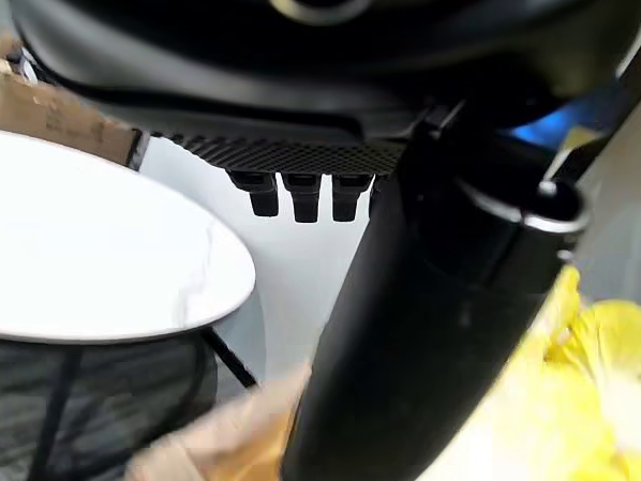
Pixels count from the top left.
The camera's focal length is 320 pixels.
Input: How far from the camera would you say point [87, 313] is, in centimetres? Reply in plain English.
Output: The image puts point [87, 313] at a depth of 46.9 centimetres.
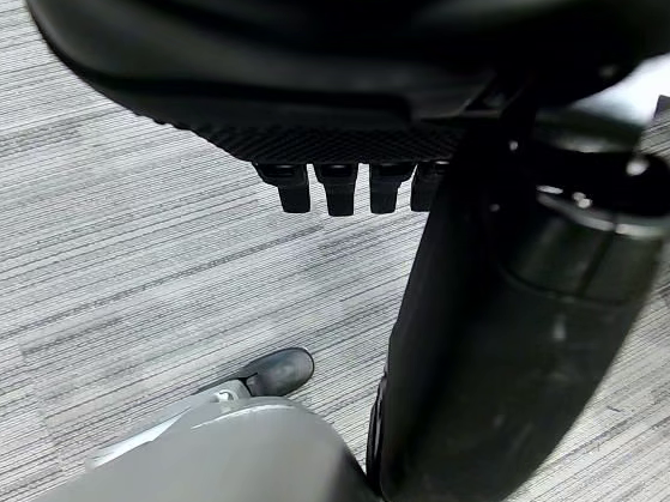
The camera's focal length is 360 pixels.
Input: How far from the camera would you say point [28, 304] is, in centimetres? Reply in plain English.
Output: The image puts point [28, 304] at a depth of 57.2 centimetres.
